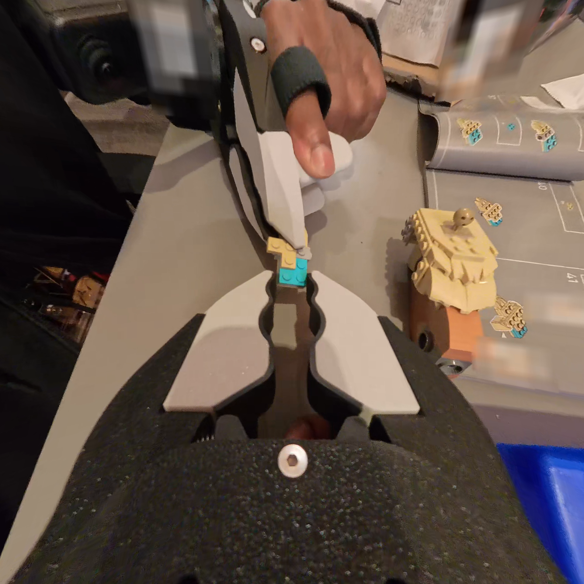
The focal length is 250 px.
Distance of the tan model seen at (448, 268) from the lens?
=> 5.0 inches.
How far back from the lens is the grey tabletop seen at (196, 252)?
=> 7.9 inches.
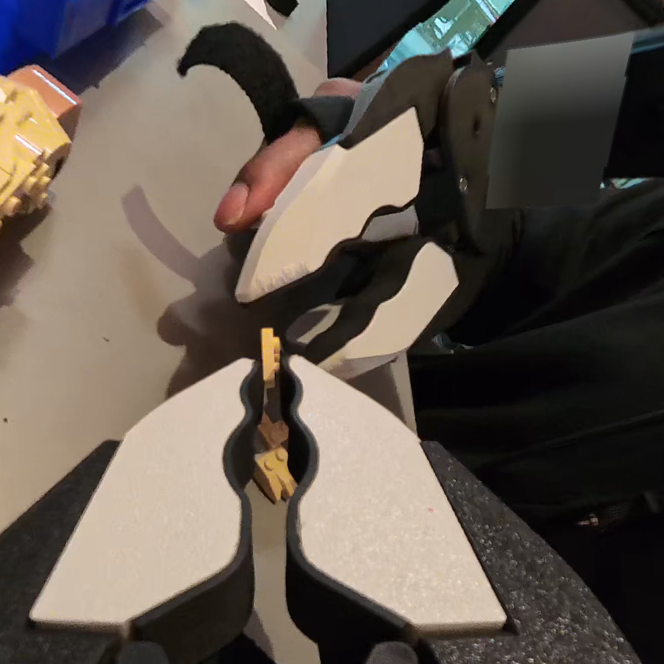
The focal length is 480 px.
Distance of the small tan plate seen at (268, 346) from the lens?
=> 5.4 inches.
How far back from the lens is the spot at (113, 317)?
=> 7.0 inches.
